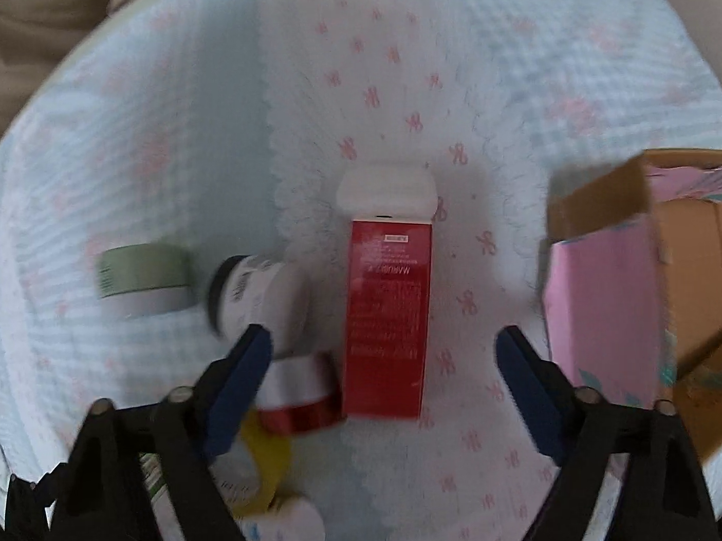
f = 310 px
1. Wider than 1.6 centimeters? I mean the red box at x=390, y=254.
yep
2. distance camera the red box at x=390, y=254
15.2 centimeters
